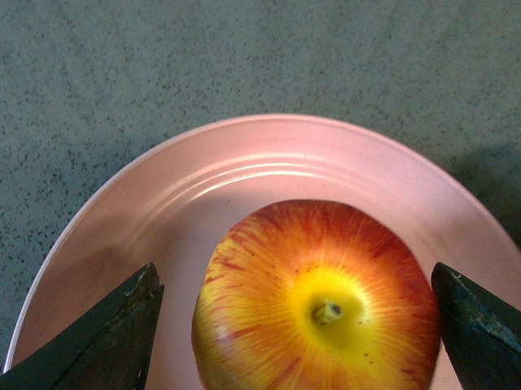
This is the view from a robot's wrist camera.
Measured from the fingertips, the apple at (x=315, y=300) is 20 mm away.
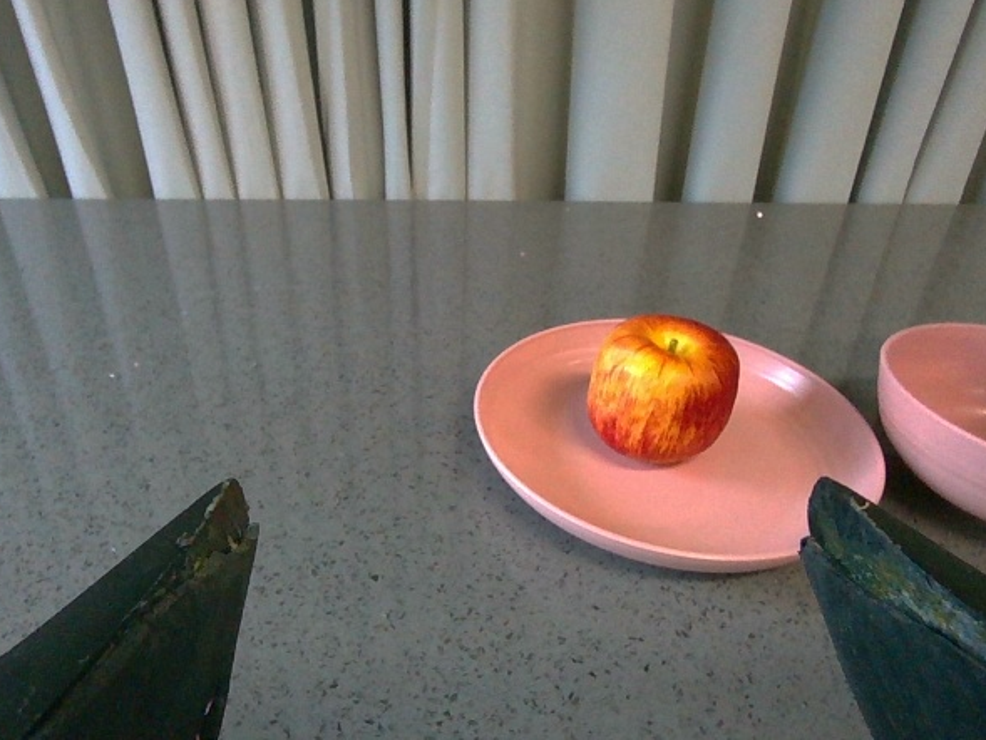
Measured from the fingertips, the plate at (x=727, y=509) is 241 mm away.
